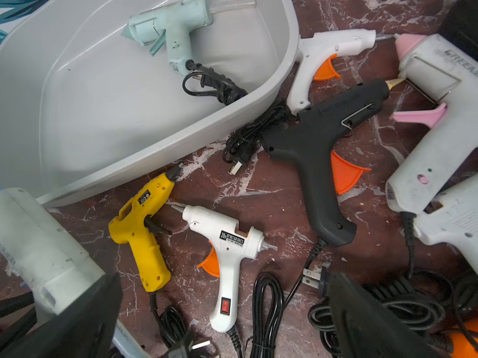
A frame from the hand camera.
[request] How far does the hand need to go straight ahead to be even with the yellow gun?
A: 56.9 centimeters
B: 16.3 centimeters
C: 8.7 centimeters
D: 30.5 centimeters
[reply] B
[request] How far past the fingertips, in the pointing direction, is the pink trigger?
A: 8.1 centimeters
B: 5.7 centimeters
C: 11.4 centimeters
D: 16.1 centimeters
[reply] D
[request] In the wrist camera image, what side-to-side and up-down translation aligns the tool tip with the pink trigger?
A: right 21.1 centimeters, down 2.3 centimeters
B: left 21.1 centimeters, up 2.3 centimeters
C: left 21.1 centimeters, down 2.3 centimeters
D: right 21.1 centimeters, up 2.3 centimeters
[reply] D
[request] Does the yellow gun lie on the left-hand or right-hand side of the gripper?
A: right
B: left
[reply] B
